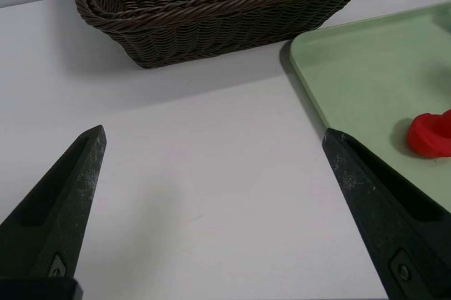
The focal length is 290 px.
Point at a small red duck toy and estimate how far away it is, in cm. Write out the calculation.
Pixel: (438, 131)
Opposite edges: (439, 115), (447, 157)
Size in the image = sqrt((447 - 439)^2 + (157 - 115)^2) = 43 px
Physical size ≈ 3.9 cm
Depth = focal length * physical size / size in the image = 290 * 3.9 / 43 = 26.3 cm
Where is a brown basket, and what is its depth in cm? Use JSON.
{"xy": [177, 21], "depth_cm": 24.5}
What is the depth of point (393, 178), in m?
0.088
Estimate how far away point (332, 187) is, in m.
0.268
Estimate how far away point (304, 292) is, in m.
0.230
